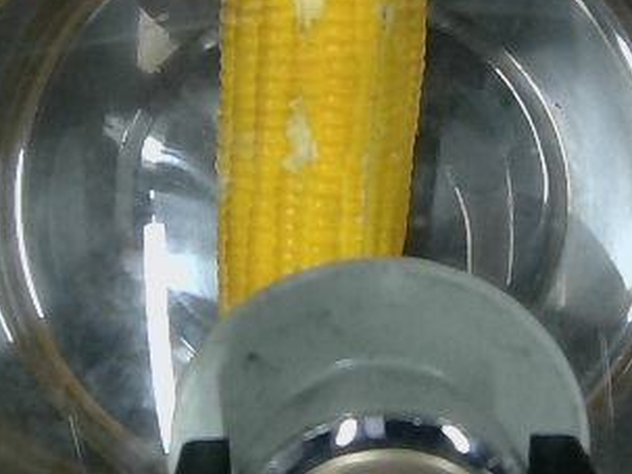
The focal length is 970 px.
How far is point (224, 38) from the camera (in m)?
0.239
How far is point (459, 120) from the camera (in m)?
0.299
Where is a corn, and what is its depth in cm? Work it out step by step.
Pixel: (324, 19)
Endpoints: (221, 103), (417, 109)
Apparent span = sqrt((417 - 221)^2 + (109 - 103)^2) = 196 px
Real span ≈ 4.9 cm
Depth = focal length * real span / apparent span = 970 * 4.9 / 196 = 24.2 cm
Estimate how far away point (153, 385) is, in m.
0.303
